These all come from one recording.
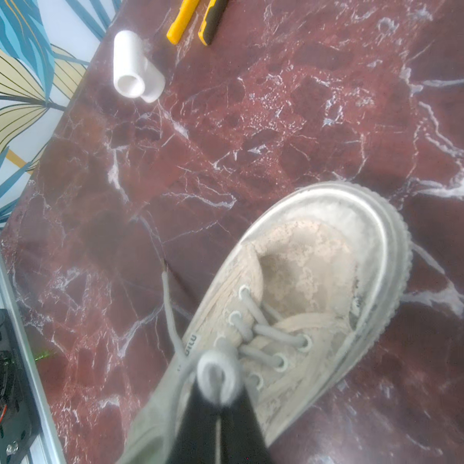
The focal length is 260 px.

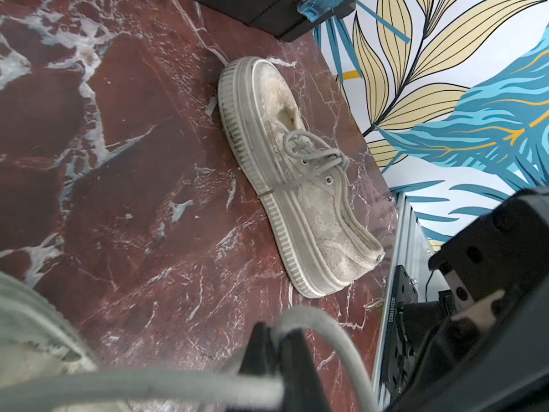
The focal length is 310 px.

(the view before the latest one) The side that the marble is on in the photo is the right.
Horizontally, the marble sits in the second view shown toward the left.
